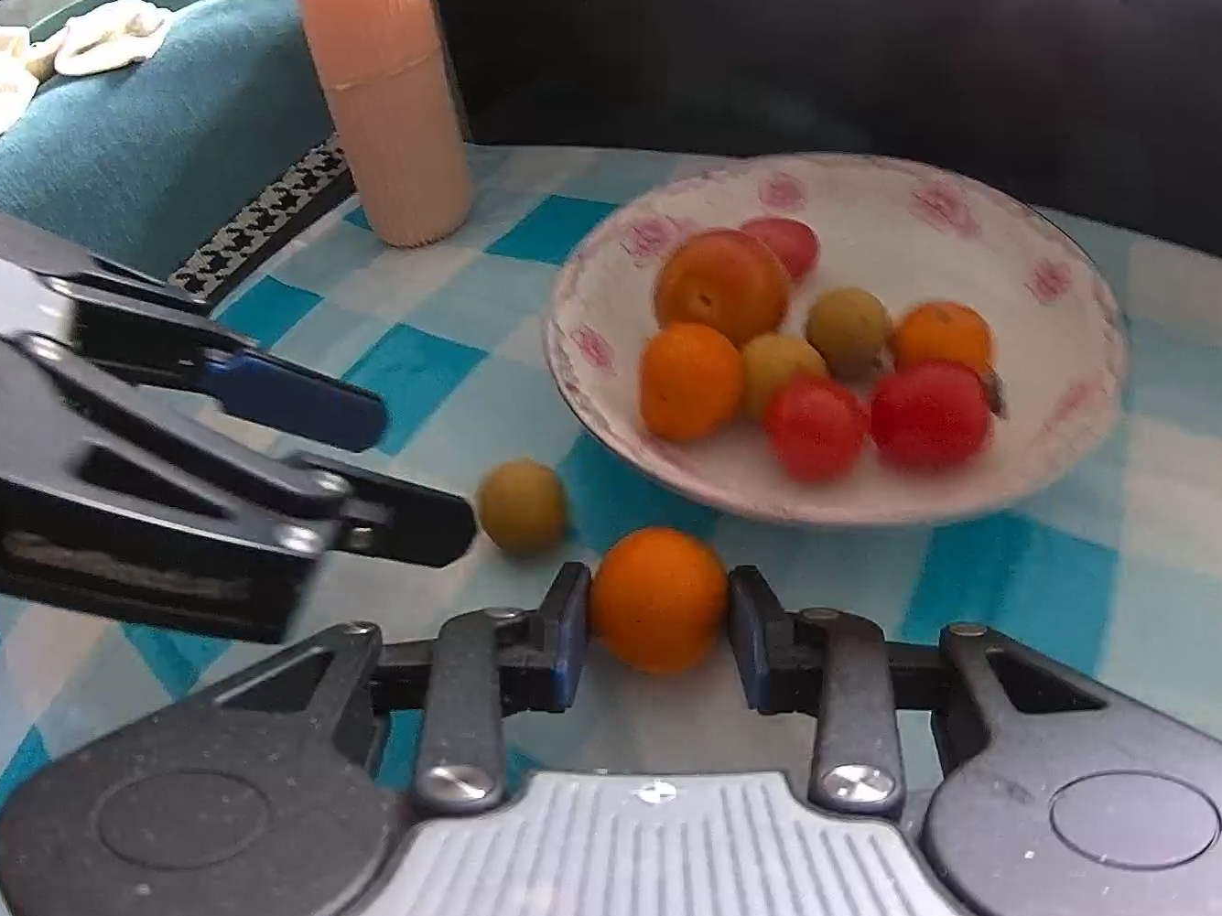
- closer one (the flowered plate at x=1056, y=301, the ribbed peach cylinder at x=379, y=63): The flowered plate
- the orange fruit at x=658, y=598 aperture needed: 1.1 inches
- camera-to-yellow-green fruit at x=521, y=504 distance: 7.0 inches
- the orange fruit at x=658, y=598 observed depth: 5.0 inches
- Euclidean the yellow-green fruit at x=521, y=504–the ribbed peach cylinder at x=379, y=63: 8.3 inches
